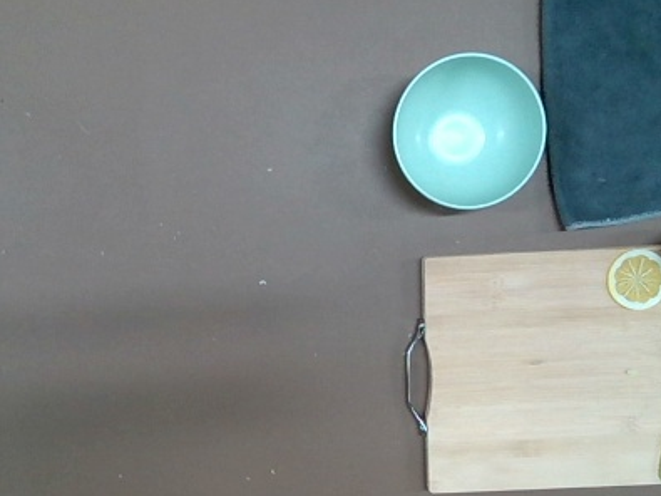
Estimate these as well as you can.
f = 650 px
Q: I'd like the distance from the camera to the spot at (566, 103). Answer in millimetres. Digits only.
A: 627
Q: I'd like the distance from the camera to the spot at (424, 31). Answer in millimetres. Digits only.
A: 621
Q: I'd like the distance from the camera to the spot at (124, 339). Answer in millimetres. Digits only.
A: 626
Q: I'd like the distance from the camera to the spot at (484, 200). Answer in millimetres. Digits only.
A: 590
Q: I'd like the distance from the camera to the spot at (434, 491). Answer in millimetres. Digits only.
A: 641
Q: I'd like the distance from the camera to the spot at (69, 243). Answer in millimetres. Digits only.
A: 618
